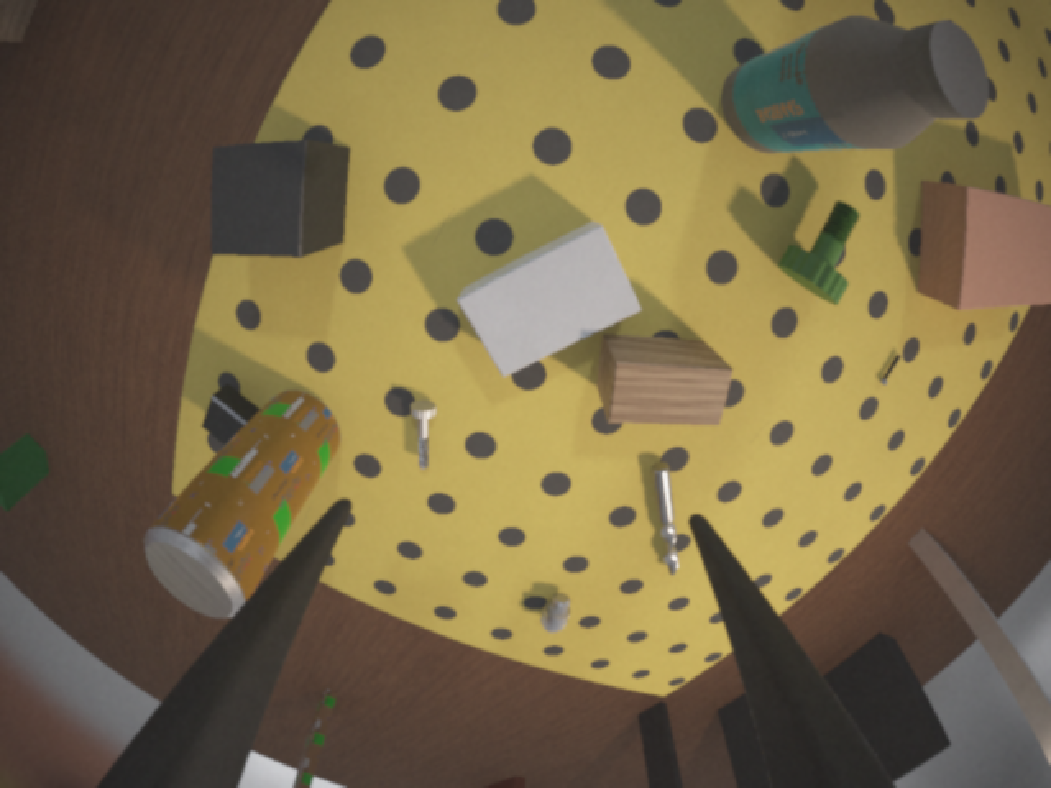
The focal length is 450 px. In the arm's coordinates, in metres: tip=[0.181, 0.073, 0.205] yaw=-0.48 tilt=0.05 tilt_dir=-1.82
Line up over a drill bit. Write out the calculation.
Drill bit: pixel (665, 513)
Going straight down, the gripper lands at: (524, 357)
Gap right in the image: about 0.094 m
Gap up in the image: about -0.107 m
Image right, in the arm's axes = (cos(yaw), sin(yaw)) = (cos(-0.48), sin(-0.48)) = (0.887, -0.462)
Image up, in the arm's axes = (-sin(yaw), cos(yaw)) = (0.462, 0.887)
Move = gap right * image right + gap up * image up = 0.094 * (0.887, -0.462) + (-0.107) * (0.462, 0.887) = (0.034, -0.138) m
New position = tip + move = (0.181, 0.073) + (0.034, -0.138) = (0.215, -0.065) m
Distance to move = sqrt(0.034^2 + (-0.138)^2) = 0.142 m
Lined up to begin with (within 0.02 m)? 0.142 >= 0.02, so no
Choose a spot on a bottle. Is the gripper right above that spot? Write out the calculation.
Bottle: pixel (856, 87)
Going straight down, the gripper lands at: (524, 357)
Gap right in the image: about 0.099 m
Gap up in the image: about 0.126 m
Image right, in the arm's axes = (cos(yaw), sin(yaw)) = (cos(-0.48), sin(-0.48)) = (0.887, -0.462)
Image up, in the arm's axes = (-sin(yaw), cos(yaw)) = (0.462, 0.887)
Move = gap right * image right + gap up * image up = 0.099 * (0.887, -0.462) + 0.126 * (0.462, 0.887) = (0.146, 0.066) m
New position = tip + move = (0.181, 0.073) + (0.146, 0.066) = (0.327, 0.139) m
Distance to move = sqrt(0.146^2 + 0.066^2) = 0.160 m
Lined up (within 0.02 m)? 0.160 >= 0.02, so no
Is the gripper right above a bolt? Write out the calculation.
Bolt: pixel (422, 412)
Going straight down, the gripper lands at: (524, 357)
Gap right in the image: about -0.053 m
Gap up in the image: about -0.039 m
Image right, in the arm's axes = (cos(yaw), sin(yaw)) = (cos(-0.48), sin(-0.48)) = (0.887, -0.462)
Image up, in the arm's axes = (-sin(yaw), cos(yaw)) = (0.462, 0.887)
Move = gap right * image right + gap up * image up = -0.053 * (0.887, -0.462) + (-0.039) * (0.462, 0.887) = (-0.065, -0.010) m
New position = tip + move = (0.181, 0.073) + (-0.065, -0.010) = (0.116, 0.063) m
Distance to move = sqrt((-0.065)^2 + (-0.010)^2) = 0.066 m
Lined up (within 0.02 m)? 0.066 >= 0.02, so no
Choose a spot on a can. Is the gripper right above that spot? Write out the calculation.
Can: pixel (242, 504)
Going straight down, the gripper lands at: (524, 357)
Gap right in the image: about -0.117 m
Gap up in the image: about -0.040 m
Image right, in the arm's axes = (cos(yaw), sin(yaw)) = (cos(-0.48), sin(-0.48)) = (0.887, -0.462)
Image up, in the arm's axes = (-sin(yaw), cos(yaw)) = (0.462, 0.887)
Move = gap right * image right + gap up * image up = -0.117 * (0.887, -0.462) + (-0.040) * (0.462, 0.887) = (-0.122, 0.019) m
New position = tip + move = (0.181, 0.073) + (-0.122, 0.019) = (0.059, 0.092) m
Distance to move = sqrt((-0.122)^2 + 0.019^2) = 0.123 m
Lined up (within 0.02 m)? 0.123 >= 0.02, so no
